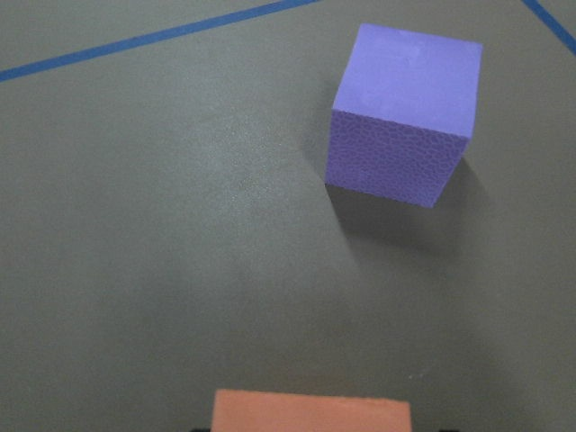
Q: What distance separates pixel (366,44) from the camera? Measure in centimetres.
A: 21.3 cm
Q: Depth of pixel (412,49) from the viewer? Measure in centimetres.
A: 21.1 cm
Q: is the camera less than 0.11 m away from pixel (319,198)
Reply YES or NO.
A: NO
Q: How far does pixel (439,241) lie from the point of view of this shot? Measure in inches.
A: 8.7 in
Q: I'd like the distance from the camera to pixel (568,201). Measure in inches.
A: 9.0 in
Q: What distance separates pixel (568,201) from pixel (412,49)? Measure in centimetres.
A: 12.0 cm
